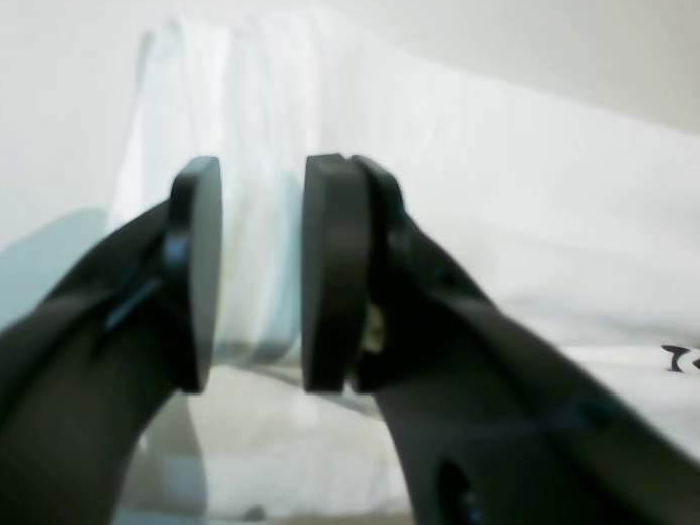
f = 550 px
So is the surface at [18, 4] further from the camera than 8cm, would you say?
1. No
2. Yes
2
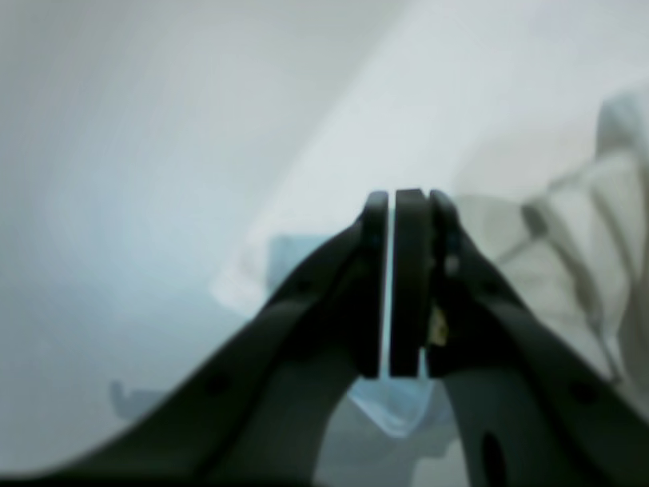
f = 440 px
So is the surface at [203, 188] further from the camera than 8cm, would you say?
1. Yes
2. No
1
